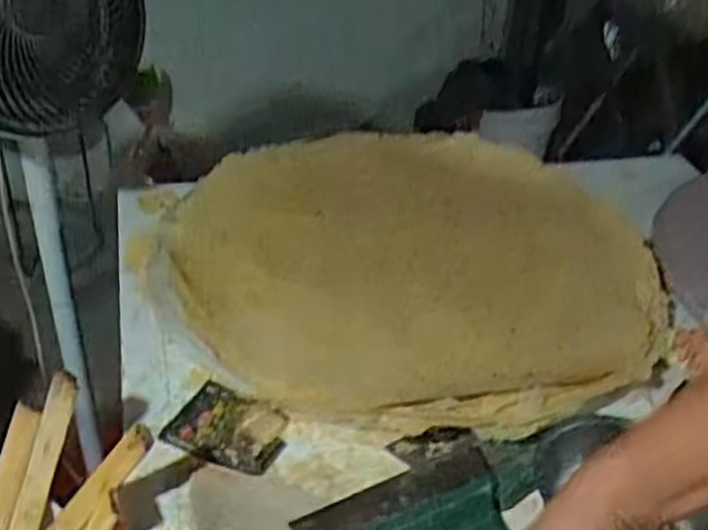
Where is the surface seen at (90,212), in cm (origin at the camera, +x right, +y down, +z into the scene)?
(-83.0, -16.7, 246.5)

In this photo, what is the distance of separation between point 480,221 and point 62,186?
1.605 m

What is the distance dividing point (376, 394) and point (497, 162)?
1.786 ft

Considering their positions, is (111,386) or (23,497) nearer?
(23,497)

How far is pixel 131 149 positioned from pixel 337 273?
4.668 ft

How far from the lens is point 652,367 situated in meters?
0.891

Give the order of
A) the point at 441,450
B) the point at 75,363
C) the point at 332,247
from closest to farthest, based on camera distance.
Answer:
the point at 441,450
the point at 332,247
the point at 75,363

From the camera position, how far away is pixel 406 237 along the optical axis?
107.3cm

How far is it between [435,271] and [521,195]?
281 mm

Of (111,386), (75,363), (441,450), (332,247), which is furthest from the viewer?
(111,386)

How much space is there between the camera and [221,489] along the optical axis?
2.329 feet

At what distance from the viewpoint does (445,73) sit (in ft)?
8.726

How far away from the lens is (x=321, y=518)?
69.9cm

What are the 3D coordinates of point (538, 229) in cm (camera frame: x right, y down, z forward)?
(25.9, -4.9, 111.7)

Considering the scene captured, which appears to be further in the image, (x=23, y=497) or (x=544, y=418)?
(x=544, y=418)

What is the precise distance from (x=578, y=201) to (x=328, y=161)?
1.317 feet

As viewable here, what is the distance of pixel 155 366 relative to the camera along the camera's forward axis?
872mm

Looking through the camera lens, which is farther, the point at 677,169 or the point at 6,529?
the point at 677,169

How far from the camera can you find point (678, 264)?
1.039 metres

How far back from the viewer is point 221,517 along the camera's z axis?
68.4cm

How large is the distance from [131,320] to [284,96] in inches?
69.36

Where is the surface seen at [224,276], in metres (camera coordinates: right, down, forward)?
(-0.173, 0.015, 1.045)

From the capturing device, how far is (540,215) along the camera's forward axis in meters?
1.179
